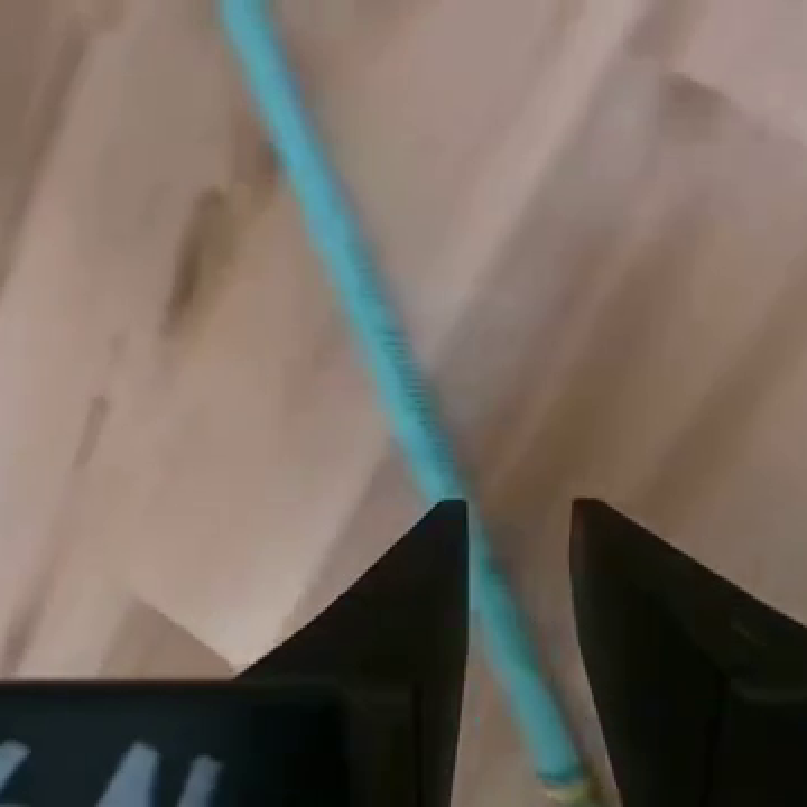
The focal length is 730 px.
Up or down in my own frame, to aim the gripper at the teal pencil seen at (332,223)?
Up
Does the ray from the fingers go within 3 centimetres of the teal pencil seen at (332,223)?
No
